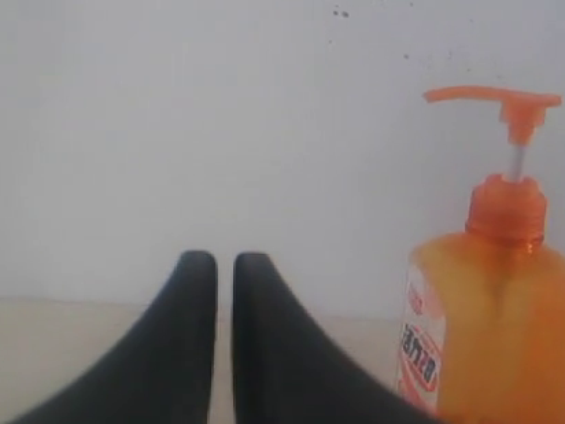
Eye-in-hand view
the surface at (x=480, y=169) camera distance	666 millimetres
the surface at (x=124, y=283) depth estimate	683 millimetres
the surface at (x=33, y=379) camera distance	555 millimetres
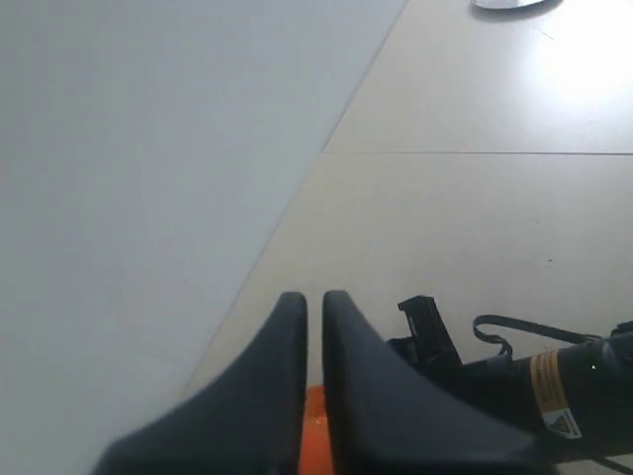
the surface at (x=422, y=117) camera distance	864 millimetres
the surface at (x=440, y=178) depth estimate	736 millimetres
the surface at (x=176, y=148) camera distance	538 millimetres
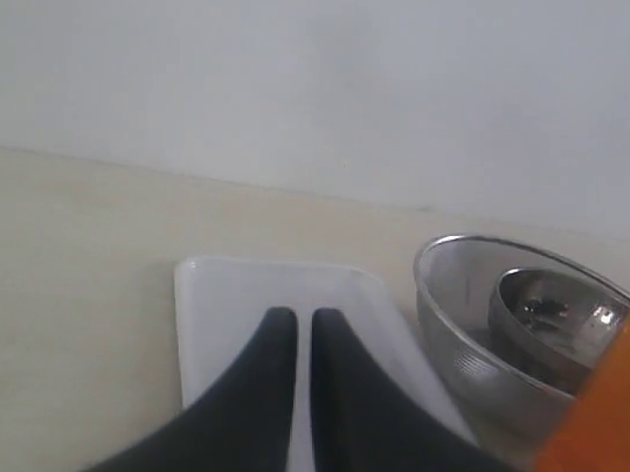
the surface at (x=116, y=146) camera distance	597 millimetres
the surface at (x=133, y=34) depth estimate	544 millimetres
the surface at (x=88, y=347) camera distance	384 millimetres
